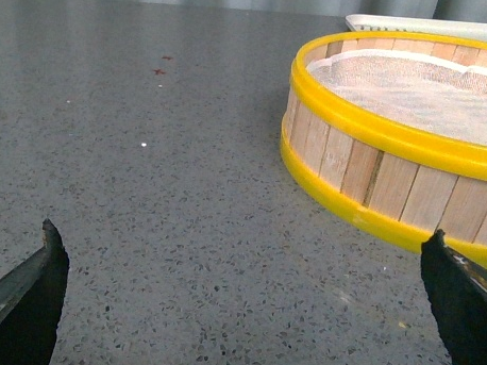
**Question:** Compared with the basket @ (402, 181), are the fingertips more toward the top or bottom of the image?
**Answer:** bottom

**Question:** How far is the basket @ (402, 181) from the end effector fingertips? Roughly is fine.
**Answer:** 15 cm

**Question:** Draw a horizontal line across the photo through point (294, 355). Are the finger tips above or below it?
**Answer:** above

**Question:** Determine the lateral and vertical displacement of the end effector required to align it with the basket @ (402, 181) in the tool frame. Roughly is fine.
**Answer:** 10 cm to the right, 5 cm down

